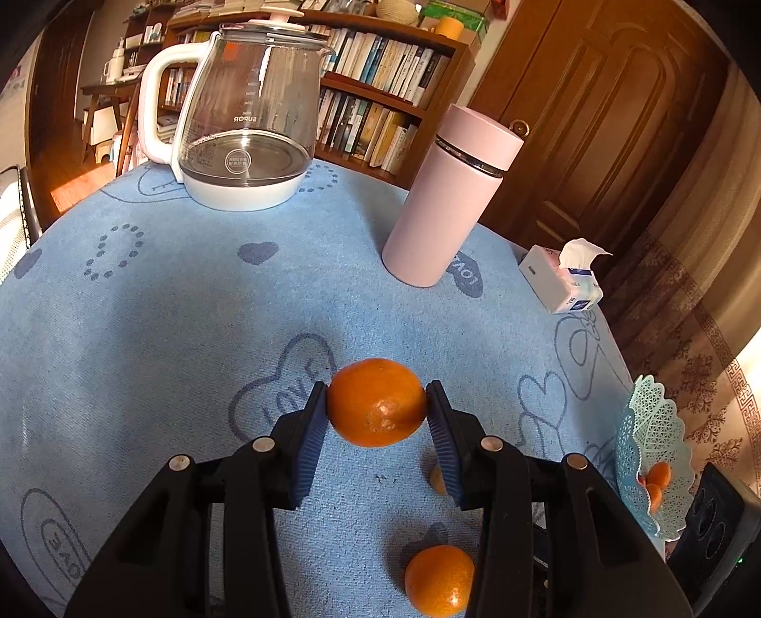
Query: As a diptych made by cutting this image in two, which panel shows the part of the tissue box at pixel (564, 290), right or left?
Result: right
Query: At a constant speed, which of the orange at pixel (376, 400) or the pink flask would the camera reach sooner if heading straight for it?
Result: the orange
